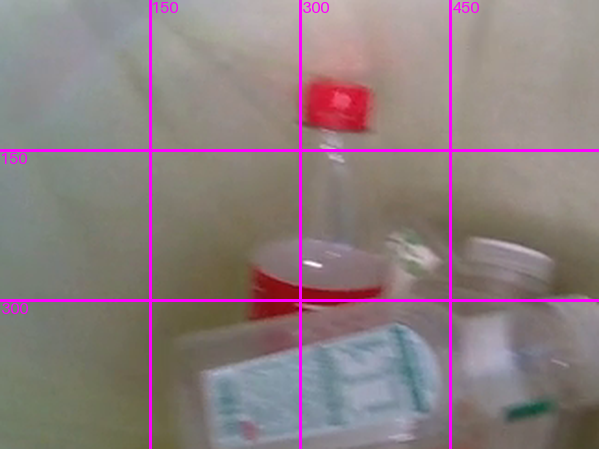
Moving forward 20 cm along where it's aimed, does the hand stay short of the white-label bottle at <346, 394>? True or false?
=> false
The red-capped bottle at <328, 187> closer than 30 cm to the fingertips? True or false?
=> true
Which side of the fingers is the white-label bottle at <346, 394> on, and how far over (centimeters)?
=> 1.5 cm right
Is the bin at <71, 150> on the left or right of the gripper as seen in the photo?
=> left
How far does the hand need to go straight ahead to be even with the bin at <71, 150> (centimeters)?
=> 14.5 cm
